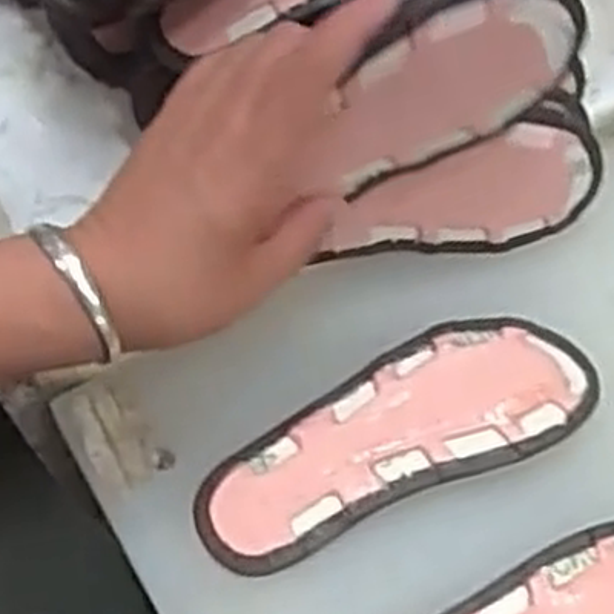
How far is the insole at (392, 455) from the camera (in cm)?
50.1
